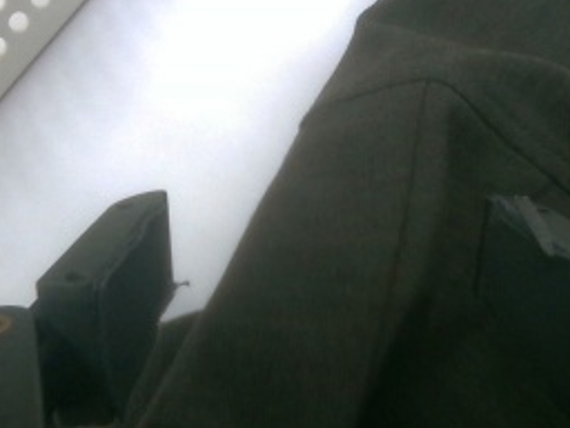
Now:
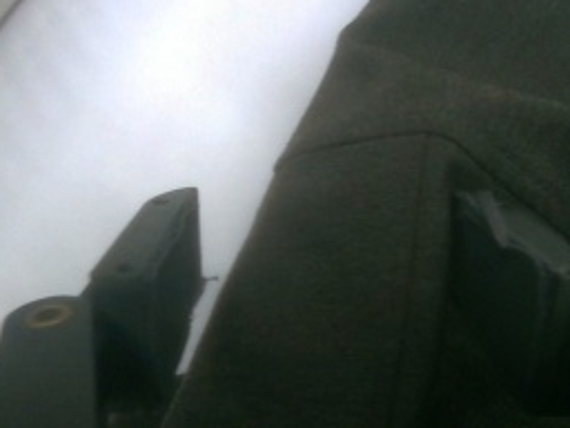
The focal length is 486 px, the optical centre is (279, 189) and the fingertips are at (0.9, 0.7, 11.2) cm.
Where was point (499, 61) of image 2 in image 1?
[499, 43]
